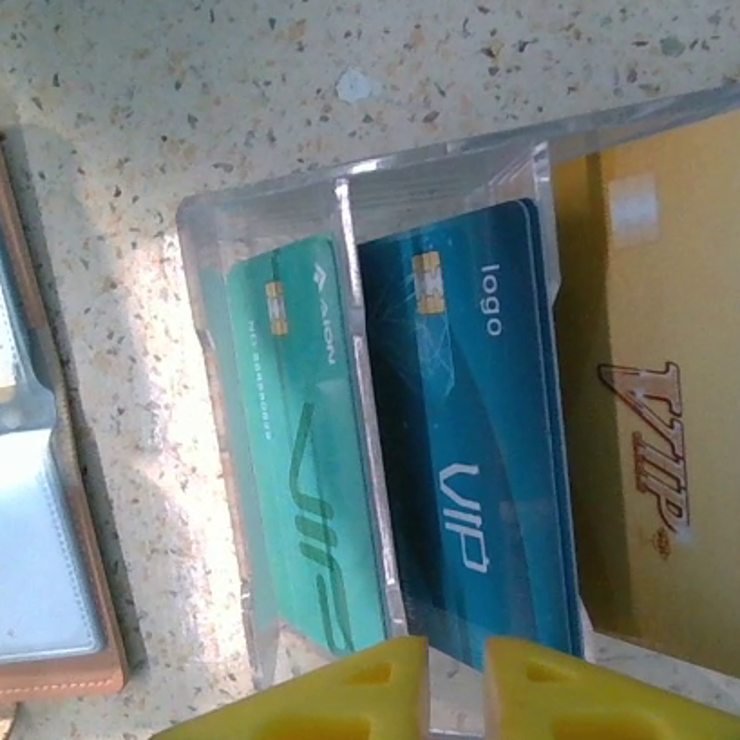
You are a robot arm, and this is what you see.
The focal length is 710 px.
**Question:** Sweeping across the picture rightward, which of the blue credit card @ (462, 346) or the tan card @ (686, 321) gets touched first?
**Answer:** the blue credit card

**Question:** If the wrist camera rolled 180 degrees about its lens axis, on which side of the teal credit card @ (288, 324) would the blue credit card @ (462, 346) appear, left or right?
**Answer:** left

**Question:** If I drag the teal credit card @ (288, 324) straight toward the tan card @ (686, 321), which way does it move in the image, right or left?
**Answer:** right

